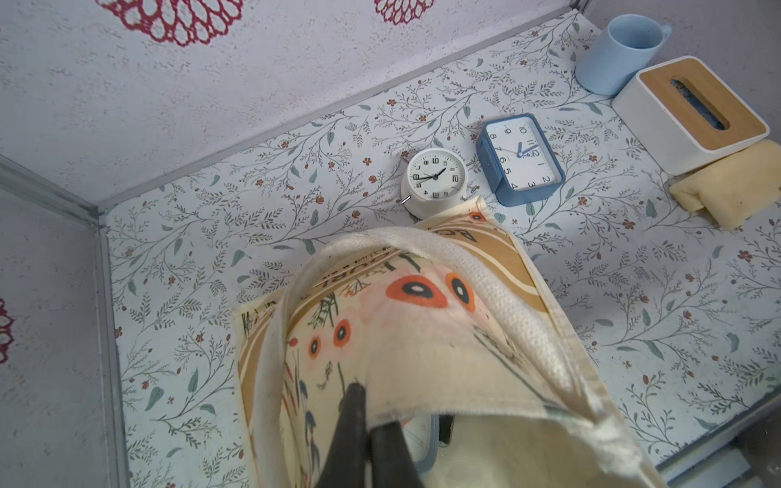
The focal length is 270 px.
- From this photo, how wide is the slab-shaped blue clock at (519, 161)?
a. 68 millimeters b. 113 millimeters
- b.
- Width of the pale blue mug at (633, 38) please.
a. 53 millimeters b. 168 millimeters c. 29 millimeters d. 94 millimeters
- d.
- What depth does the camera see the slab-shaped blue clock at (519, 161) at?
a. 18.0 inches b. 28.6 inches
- a.
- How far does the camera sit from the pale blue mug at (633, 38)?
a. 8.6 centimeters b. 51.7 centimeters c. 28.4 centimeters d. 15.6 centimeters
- b.
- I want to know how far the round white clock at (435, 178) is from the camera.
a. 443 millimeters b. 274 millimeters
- a.
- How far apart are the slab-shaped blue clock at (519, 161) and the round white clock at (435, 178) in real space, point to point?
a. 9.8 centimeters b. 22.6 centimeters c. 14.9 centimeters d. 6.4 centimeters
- c.
